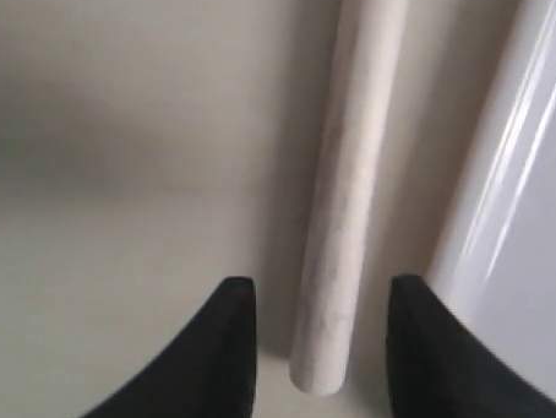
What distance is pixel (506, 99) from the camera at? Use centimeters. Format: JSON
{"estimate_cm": 14.2}

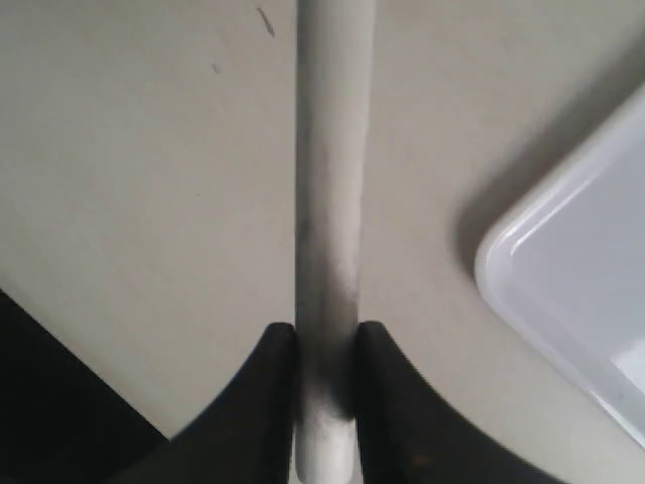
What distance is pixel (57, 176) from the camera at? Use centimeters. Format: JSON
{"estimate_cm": 26.8}

